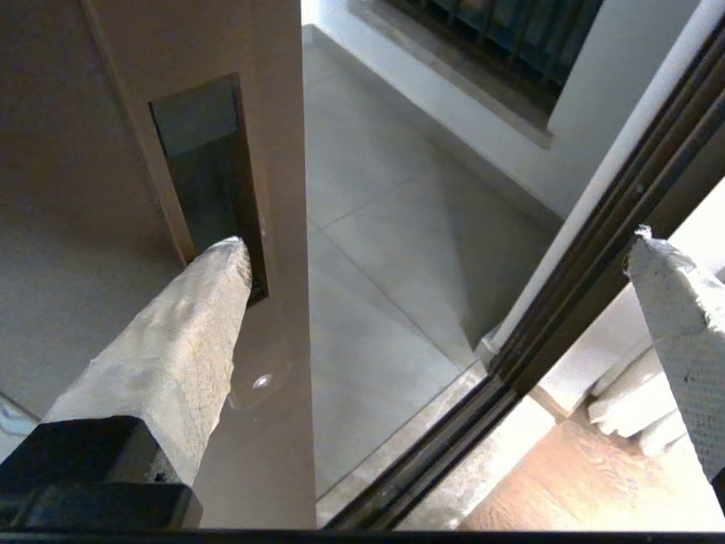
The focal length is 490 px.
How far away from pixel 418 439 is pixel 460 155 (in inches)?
37.70

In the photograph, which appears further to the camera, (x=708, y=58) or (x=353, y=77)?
(x=353, y=77)

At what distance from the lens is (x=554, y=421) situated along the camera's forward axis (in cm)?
109.7

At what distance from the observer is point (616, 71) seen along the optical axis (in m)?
1.094

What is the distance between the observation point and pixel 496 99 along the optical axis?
4.613 ft

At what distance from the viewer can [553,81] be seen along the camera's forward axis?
1.369 m

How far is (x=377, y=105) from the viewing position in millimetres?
1759

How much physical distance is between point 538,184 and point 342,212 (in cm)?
60.0

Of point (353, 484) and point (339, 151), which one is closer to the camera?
point (353, 484)

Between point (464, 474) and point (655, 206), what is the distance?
676 millimetres

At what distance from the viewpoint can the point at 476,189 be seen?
1584 millimetres

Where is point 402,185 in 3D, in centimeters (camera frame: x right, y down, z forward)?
(13.1, -27.6, 156.6)

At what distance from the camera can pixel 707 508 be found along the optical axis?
3.279 ft

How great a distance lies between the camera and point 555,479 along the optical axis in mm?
1034

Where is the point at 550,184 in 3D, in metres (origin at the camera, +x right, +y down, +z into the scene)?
(0.559, -0.259, 1.422)

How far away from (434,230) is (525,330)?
20.47 inches
